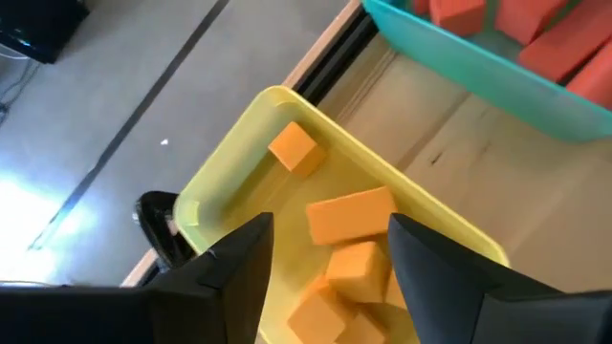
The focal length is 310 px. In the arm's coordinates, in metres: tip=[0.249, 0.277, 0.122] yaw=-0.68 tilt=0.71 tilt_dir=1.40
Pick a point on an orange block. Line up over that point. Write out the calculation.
Orange block: pixel (347, 218)
Where the gripper would land: (392, 243)
Gap right in the image ≈ -0.025 m
Gap up in the image ≈ 0.016 m
Image right, in the arm's axes = (cos(yaw), sin(yaw)) = (cos(-0.68), sin(-0.68)) = (0.778, -0.629)
Image up, in the arm's axes = (-sin(yaw), cos(yaw)) = (0.629, 0.778)
Move = gap right × image right + gap up × image up = -0.025 × (0.778, -0.629) + 0.016 × (0.629, 0.778) = (-0.009, 0.028) m
Goal = tip + move = (0.249, 0.277) + (-0.009, 0.028) = (0.240, 0.305) m
Distance to move = √((-0.009)² + 0.028²) = 0.029 m
Already lined up (within 0.02 m)? 0.029 ≥ 0.02, so no
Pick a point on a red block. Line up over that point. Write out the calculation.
Red block: pixel (570, 42)
Where the gripper would land: (392, 243)
Gap right in the image ≈ 0.122 m
Gap up in the image ≈ 0.122 m
Image right, in the arm's axes = (cos(yaw), sin(yaw)) = (cos(-0.68), sin(-0.68)) = (0.778, -0.629)
Image up, in the arm's axes = (-sin(yaw), cos(yaw)) = (0.629, 0.778)
Move = gap right × image right + gap up × image up = 0.122 × (0.778, -0.629) + 0.122 × (0.629, 0.778) = (0.172, 0.018) m
Goal = tip + move = (0.249, 0.277) + (0.172, 0.018) = (0.421, 0.295) m
Distance to move = √(0.172² + 0.018²) = 0.173 m
Already lined up (within 0.02 m)? 0.173 ≥ 0.02, so no
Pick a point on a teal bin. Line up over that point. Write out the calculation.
Teal bin: pixel (472, 60)
Where the gripper would land: (392, 243)
Gap right in the image ≈ 0.062 m
Gap up in the image ≈ 0.103 m
Image right, in the arm's axes = (cos(yaw), sin(yaw)) = (cos(-0.68), sin(-0.68)) = (0.778, -0.629)
Image up, in the arm's axes = (-sin(yaw), cos(yaw)) = (0.629, 0.778)
Move = gap right × image right + gap up × image up = 0.062 × (0.778, -0.629) + 0.103 × (0.629, 0.778) = (0.113, 0.041) m
Goal = tip + move = (0.249, 0.277) + (0.113, 0.041) = (0.362, 0.318) m
Distance to move = √(0.113² + 0.041²) = 0.120 m
Already lined up (within 0.02 m)? 0.120 ≥ 0.02, so no
